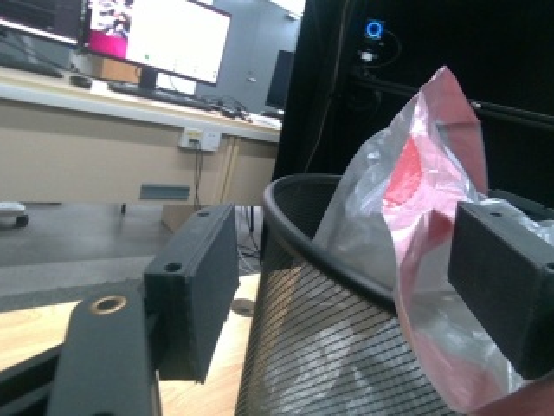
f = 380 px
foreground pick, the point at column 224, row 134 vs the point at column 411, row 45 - The point at column 411, row 45
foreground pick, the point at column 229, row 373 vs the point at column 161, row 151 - The point at column 229, row 373
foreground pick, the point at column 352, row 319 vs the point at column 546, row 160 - The point at column 352, row 319
